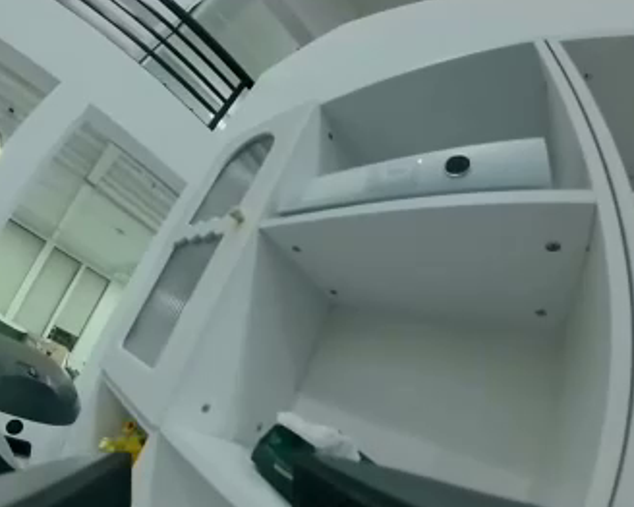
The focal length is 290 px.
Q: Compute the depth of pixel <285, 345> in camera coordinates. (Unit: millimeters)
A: 477
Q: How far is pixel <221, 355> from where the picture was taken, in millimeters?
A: 368
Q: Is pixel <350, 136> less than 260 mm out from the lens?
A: No
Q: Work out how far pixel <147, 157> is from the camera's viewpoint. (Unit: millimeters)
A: 1613
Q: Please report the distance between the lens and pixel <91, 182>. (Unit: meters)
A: 2.270
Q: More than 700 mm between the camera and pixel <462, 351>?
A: No
